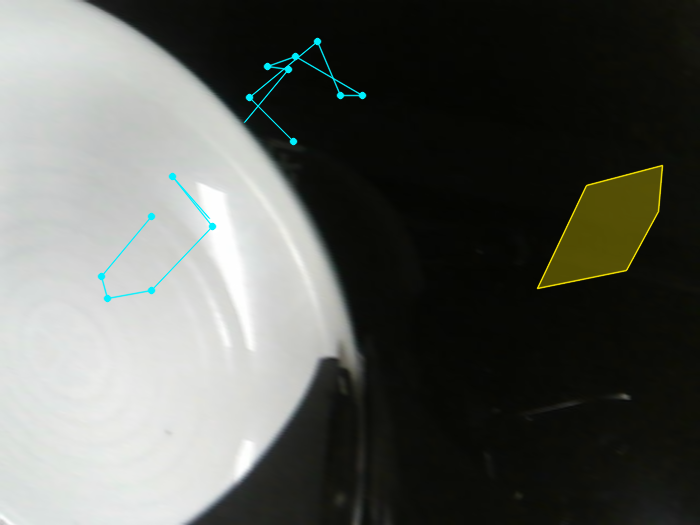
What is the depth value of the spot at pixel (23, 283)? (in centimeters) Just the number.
14.6
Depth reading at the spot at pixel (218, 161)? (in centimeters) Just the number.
13.1
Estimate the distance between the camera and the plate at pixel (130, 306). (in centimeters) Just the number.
14.2
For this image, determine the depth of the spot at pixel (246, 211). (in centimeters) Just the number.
13.2
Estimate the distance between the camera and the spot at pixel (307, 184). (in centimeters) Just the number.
18.4
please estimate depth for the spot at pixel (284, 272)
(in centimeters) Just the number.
13.2
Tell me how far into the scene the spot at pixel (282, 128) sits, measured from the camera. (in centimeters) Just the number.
18.7
